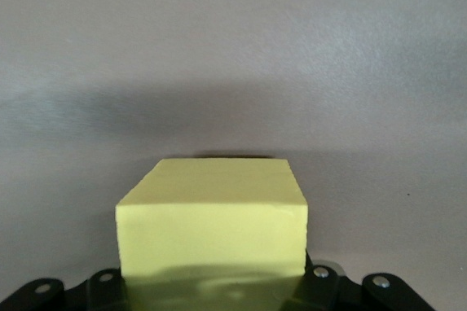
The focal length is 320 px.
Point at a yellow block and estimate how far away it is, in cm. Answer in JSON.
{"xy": [212, 229], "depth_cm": 10.4}
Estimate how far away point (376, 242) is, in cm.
18.1
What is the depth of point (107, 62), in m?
0.173
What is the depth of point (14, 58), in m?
0.175
